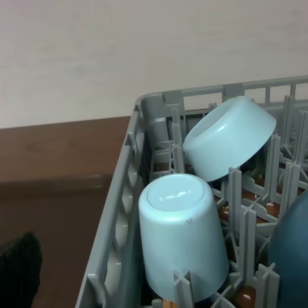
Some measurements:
Need to know the nearer one: the surface at <199, 210> or the surface at <49, 201>.

The surface at <199, 210>.

What's the extra depth of the surface at <122, 112> beyond the cup at <182, 226>?

About 17.0in.

I want the one farther from the camera, the surface at <274, 153> or the surface at <10, 115>.

The surface at <10, 115>.

How far is the surface at <77, 89> from me, looking through this camera?

About 24.0in.

